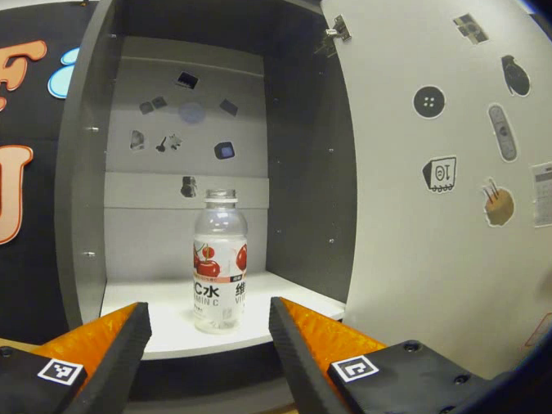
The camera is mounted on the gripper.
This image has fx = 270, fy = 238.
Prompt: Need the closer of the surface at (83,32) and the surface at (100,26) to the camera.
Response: the surface at (100,26)

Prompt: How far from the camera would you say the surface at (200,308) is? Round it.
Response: ~29 cm

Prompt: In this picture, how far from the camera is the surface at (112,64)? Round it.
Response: ~30 cm

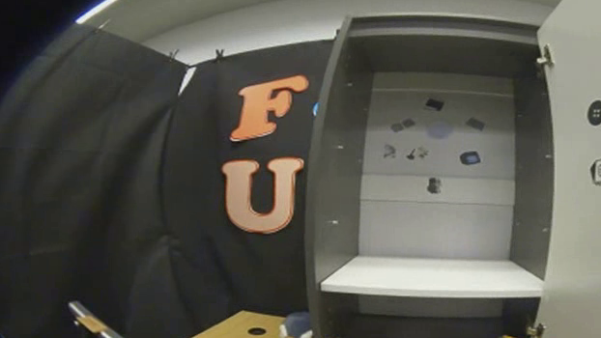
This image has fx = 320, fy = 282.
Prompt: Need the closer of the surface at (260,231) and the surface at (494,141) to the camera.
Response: the surface at (494,141)

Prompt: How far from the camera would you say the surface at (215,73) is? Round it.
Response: ~114 cm

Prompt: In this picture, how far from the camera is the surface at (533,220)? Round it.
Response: ~42 cm

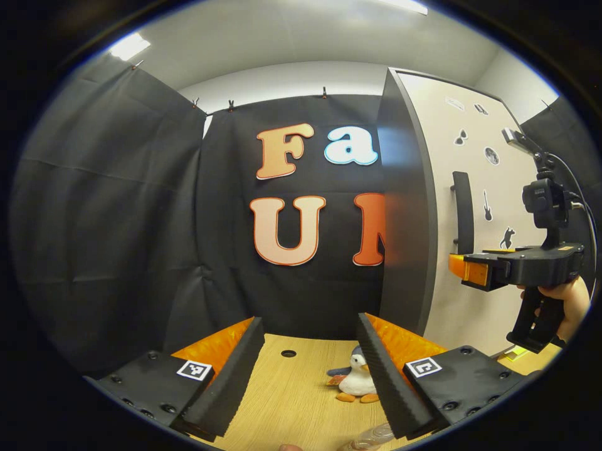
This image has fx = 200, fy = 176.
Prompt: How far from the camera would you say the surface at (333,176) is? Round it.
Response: ~77 cm

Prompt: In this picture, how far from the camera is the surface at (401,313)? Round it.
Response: ~37 cm

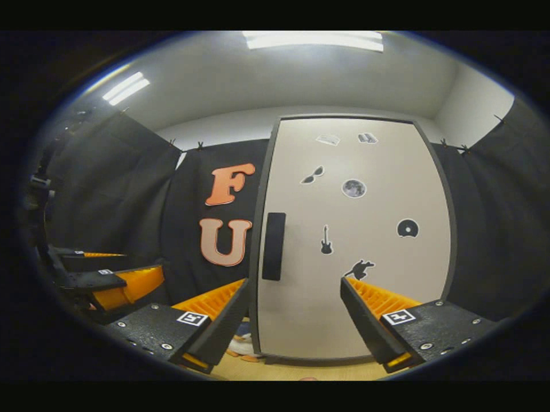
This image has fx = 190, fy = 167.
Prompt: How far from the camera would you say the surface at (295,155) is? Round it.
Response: ~38 cm

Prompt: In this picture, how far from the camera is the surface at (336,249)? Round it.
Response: ~28 cm

